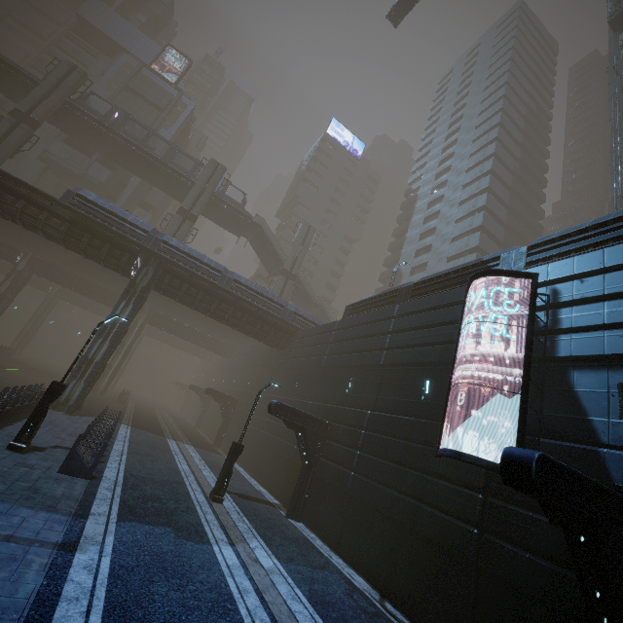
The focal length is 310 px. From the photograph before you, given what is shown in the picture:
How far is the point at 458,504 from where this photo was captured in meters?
9.62

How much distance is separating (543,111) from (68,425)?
7173cm

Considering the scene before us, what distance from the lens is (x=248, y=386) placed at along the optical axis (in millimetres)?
32906

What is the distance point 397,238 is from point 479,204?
15055 millimetres

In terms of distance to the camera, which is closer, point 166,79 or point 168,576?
point 168,576

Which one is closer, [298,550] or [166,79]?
[298,550]

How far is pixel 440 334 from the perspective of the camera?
13508 millimetres

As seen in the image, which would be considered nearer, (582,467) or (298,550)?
(582,467)

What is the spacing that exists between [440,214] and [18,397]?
4609 cm

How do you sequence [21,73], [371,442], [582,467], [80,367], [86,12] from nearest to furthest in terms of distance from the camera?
[582,467]
[371,442]
[80,367]
[21,73]
[86,12]

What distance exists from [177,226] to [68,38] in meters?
44.1

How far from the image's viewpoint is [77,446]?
10.8 metres

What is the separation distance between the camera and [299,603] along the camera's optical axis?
8.04m

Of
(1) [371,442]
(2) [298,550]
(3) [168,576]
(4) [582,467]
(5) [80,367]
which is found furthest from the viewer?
(5) [80,367]

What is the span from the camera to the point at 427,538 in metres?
10.1

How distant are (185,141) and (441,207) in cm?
4716

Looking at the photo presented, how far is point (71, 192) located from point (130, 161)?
20417 millimetres

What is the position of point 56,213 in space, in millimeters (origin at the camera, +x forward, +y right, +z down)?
(21109, -17250, -6630)

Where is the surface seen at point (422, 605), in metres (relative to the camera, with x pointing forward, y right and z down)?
(9.31, 3.33, 8.80)

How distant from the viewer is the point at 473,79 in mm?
54188

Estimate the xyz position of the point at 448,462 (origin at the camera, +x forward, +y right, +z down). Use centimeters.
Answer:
(1051, 461, 511)

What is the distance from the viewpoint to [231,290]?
83.8ft

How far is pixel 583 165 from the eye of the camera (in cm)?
6550
